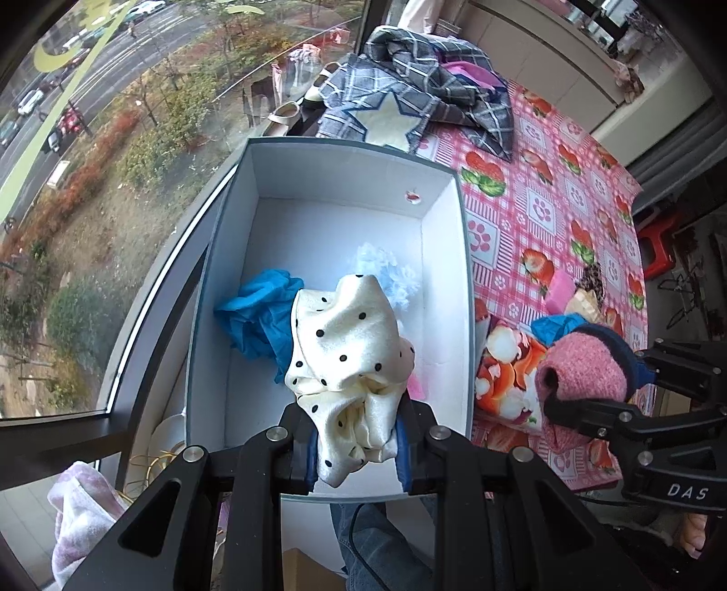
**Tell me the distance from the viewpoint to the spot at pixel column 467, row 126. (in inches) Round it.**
roughly 15 in

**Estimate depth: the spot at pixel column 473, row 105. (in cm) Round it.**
roughly 34 cm

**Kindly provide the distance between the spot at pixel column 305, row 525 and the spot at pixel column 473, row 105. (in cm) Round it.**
roughly 112 cm

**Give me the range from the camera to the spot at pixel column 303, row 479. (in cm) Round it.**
roughly 6 cm

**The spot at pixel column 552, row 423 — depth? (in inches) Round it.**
roughly 4 in

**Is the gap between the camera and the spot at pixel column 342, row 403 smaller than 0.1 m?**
yes

